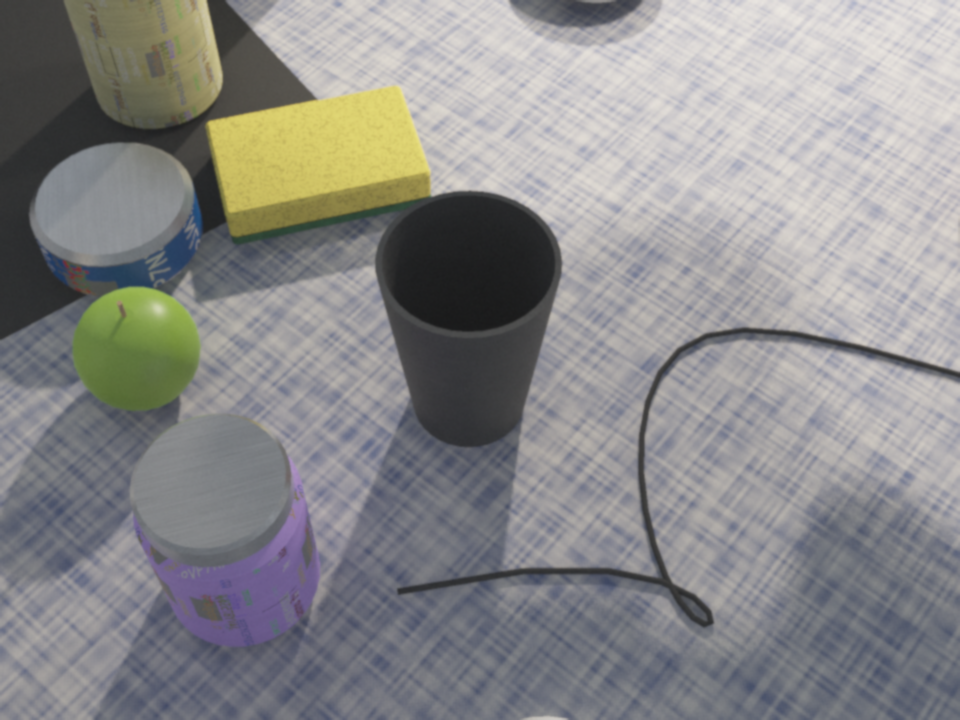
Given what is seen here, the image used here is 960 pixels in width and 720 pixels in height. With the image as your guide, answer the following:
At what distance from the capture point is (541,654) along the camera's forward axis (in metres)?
0.557

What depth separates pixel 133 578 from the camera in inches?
22.68

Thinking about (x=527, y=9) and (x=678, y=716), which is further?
(x=527, y=9)

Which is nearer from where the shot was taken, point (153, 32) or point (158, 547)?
point (158, 547)

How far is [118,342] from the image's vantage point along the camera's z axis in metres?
0.584

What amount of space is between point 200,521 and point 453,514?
14.5 centimetres

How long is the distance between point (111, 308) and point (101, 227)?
0.233 feet

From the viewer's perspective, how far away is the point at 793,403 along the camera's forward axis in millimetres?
631

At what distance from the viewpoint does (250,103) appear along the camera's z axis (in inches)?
29.31

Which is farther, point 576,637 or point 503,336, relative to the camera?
point 576,637

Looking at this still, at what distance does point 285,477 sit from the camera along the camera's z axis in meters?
0.497

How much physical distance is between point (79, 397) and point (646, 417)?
28.4cm

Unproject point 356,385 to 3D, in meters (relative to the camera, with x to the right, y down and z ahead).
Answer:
(-0.062, 0.013, 0.635)

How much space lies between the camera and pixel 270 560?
1.640 feet

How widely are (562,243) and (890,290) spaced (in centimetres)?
17.7

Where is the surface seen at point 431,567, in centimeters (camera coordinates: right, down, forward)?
(-2.2, 9.6, 58.0)

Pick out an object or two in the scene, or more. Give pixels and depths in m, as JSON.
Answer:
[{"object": "can", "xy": [117, 218], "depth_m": 0.649}]

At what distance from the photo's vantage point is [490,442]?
0.616 m
